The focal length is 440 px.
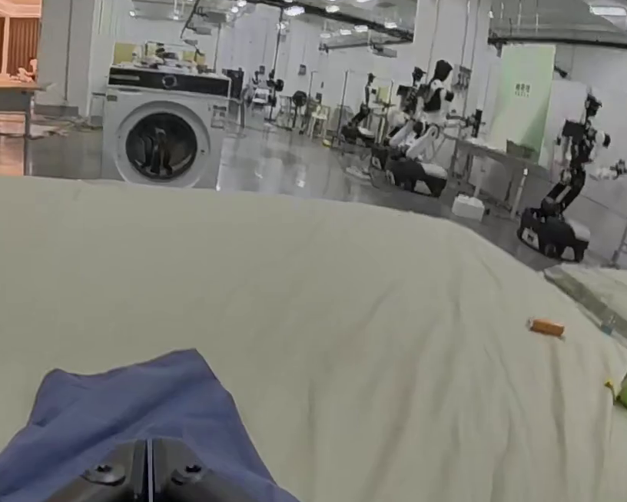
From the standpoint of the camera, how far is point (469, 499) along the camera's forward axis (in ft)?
1.016

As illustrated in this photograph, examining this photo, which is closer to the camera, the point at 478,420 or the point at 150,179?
the point at 478,420

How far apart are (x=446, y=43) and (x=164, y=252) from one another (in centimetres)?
720.9

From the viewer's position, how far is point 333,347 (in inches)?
18.28

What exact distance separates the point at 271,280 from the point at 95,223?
29.6cm

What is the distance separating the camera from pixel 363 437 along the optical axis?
0.349 m

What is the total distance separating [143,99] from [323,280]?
5.205 feet

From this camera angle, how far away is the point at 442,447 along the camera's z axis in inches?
14.19

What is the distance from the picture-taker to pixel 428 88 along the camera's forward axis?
15.847 ft

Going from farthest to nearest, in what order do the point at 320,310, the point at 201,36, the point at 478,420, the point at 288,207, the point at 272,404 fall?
the point at 201,36
the point at 288,207
the point at 320,310
the point at 478,420
the point at 272,404

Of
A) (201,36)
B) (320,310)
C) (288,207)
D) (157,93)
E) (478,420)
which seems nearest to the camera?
(478,420)

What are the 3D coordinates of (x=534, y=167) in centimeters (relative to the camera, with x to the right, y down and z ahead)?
(256.6, -90.0, 465.7)

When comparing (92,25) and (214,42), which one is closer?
(92,25)

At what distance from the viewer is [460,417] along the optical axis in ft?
1.330

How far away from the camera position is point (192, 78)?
1.855 meters

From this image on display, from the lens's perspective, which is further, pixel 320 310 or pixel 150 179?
pixel 150 179

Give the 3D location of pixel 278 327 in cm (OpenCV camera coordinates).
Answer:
(-3.6, 8.2, 47.4)

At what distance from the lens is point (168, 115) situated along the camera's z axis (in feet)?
6.329

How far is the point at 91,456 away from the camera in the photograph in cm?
24.6

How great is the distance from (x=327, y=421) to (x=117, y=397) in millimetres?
174

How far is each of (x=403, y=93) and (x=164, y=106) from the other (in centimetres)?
488.9

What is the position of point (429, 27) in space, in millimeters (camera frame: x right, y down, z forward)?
(2112, -3497, 6531)

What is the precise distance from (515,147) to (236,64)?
5.041m
